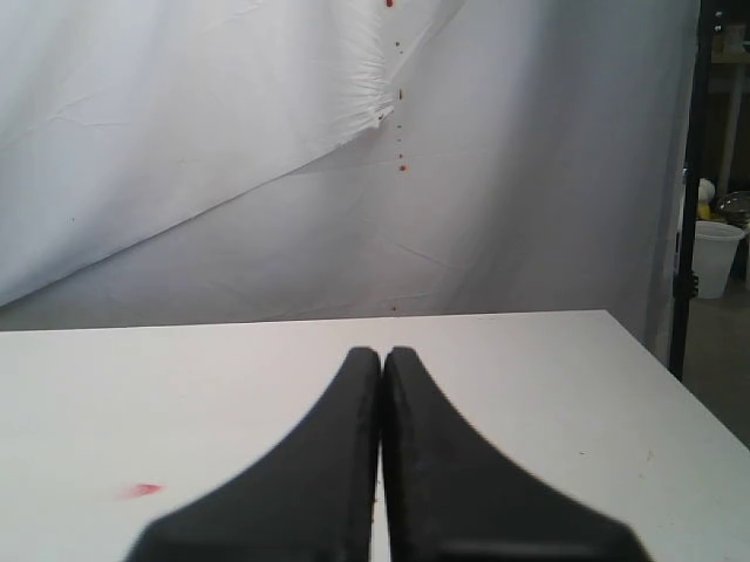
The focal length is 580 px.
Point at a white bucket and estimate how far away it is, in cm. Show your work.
Position in the image: (715, 259)
Edge pixels: (713, 298), (720, 223)
Span in pixels = sqrt((720 - 713)**2 + (298 - 223)**2) = 75 px
True span ~ 33.0 cm
Distance = focal length * true span / span in pixels = 580 * 33.0 / 75 = 255.2 cm
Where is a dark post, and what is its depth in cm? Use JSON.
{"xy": [691, 176], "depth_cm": 93.6}
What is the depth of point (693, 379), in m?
1.833
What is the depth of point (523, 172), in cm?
95.6
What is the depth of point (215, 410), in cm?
53.0
